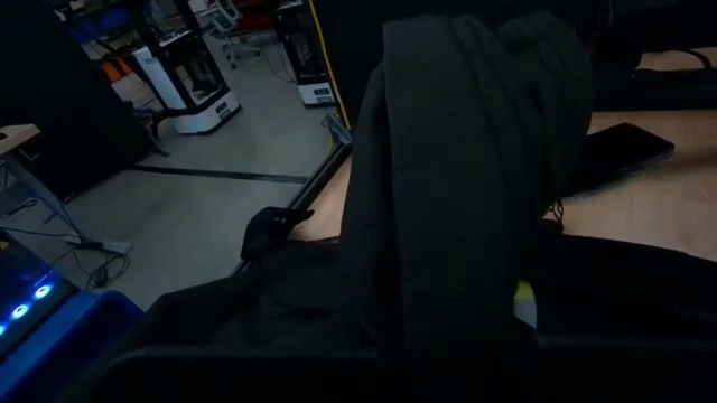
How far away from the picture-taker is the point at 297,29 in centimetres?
273.6

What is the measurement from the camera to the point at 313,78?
297.5 centimetres

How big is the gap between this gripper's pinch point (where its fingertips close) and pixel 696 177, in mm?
451

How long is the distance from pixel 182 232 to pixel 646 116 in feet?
7.421

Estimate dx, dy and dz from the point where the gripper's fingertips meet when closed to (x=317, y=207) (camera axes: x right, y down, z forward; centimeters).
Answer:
(-7.3, -1.5, 41.7)

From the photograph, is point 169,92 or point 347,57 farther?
point 169,92

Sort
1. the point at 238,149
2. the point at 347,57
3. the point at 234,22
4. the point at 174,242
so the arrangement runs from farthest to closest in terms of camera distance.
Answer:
the point at 234,22 → the point at 238,149 → the point at 174,242 → the point at 347,57

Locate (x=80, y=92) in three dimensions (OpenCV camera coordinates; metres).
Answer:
(-2.092, -0.838, 2.667)

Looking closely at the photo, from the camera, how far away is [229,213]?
2.209 m

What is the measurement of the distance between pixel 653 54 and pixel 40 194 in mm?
2873

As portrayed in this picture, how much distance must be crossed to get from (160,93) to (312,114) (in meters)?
1.372

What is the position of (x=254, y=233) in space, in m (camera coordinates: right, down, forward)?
(-0.141, 0.038, 0.480)

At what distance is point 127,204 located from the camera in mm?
2644

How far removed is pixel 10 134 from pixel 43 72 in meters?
1.006

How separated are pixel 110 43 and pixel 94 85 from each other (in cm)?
75.6

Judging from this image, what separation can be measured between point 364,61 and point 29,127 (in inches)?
67.04

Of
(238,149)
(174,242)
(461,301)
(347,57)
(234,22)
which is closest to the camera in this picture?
(461,301)

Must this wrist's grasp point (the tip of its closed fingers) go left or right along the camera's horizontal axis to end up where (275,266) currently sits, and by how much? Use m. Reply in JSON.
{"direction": "left", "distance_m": 0.114}

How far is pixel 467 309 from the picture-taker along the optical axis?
6.8 cm

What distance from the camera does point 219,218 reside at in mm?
2195

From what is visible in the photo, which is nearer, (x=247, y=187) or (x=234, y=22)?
(x=247, y=187)

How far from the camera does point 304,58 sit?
291.0cm

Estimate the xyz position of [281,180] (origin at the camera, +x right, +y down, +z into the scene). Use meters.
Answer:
(-0.512, -0.156, 2.336)

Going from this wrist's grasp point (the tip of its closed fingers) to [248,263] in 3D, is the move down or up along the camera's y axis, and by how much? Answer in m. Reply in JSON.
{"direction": "down", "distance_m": 0.055}

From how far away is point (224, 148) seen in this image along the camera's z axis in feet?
9.636

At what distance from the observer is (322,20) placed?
145.4cm

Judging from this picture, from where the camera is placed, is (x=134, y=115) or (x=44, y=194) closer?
(x=44, y=194)
